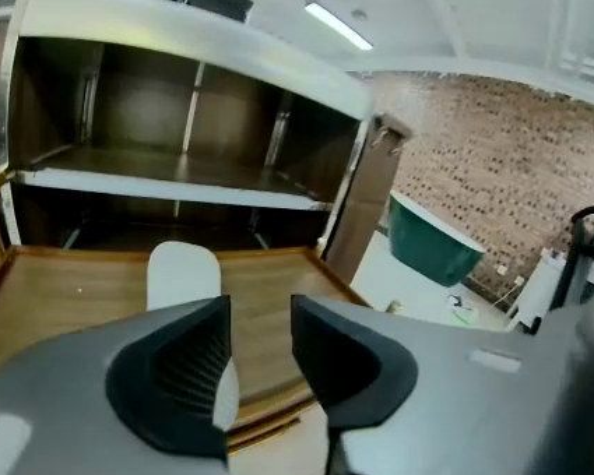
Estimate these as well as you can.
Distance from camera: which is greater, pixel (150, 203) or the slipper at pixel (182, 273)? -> My answer is pixel (150, 203).
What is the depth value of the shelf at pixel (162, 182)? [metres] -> The camera is 0.348 metres from the shelf at pixel (162, 182).
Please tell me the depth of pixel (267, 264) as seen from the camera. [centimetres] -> 46.0 centimetres, roughly.
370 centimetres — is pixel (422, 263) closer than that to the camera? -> Yes.
